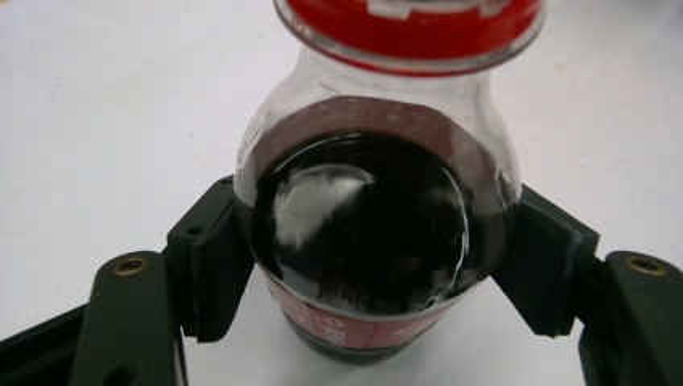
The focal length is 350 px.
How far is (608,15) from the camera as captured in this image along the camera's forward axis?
0.292 m

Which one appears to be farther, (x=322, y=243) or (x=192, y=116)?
(x=192, y=116)

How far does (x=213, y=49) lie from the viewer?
0.259 meters

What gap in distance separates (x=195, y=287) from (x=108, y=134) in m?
0.189

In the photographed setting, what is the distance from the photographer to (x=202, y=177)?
7.86 inches

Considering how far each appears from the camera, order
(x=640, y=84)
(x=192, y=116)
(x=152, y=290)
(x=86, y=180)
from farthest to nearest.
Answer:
1. (x=640, y=84)
2. (x=192, y=116)
3. (x=86, y=180)
4. (x=152, y=290)

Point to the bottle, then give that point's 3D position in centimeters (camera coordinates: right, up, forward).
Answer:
(374,234), at (0.6, -0.8, 6.5)

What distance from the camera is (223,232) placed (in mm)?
80

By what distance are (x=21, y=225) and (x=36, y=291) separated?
0.041 m

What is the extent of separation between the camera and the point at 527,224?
8.5 centimetres

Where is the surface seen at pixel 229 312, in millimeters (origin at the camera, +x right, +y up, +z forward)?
(-27, -29, 85)

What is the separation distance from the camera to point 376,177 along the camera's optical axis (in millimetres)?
65

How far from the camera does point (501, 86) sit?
0.244 m

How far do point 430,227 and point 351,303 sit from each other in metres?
0.022

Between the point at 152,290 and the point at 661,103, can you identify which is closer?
the point at 152,290

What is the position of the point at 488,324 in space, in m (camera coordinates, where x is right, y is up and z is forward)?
(0.068, -0.061, 0.161)

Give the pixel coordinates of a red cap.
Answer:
[406, 21]

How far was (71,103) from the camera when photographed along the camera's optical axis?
0.228 metres

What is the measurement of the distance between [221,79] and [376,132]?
0.210 meters
